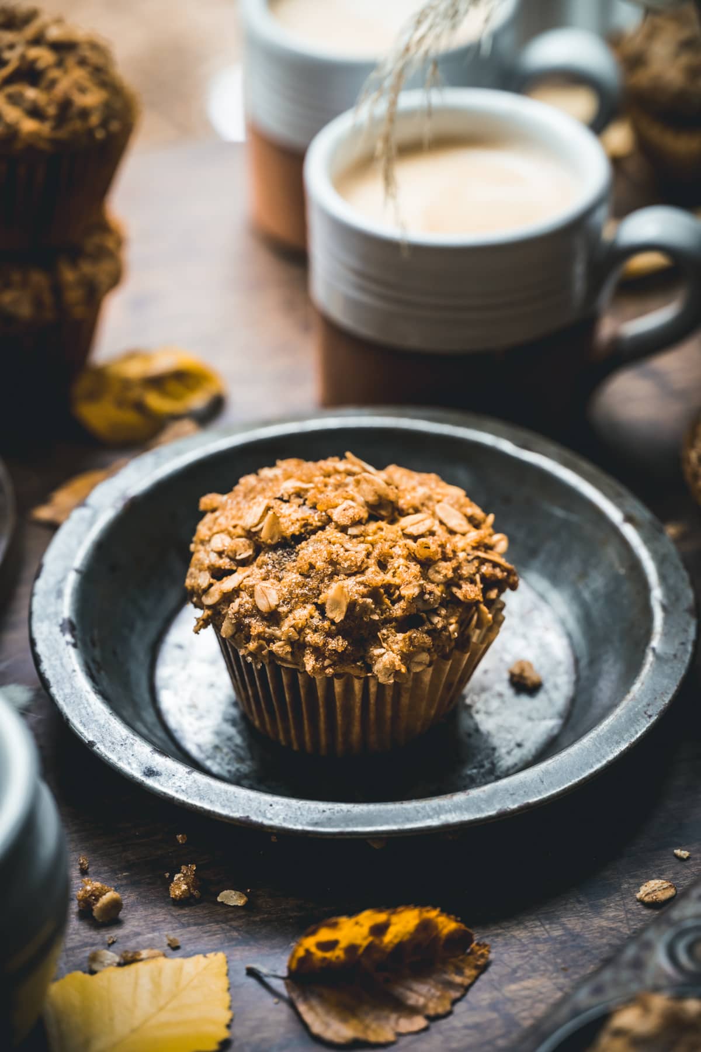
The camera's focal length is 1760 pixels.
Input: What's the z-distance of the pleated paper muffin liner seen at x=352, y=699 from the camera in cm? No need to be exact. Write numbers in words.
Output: Forty centimetres
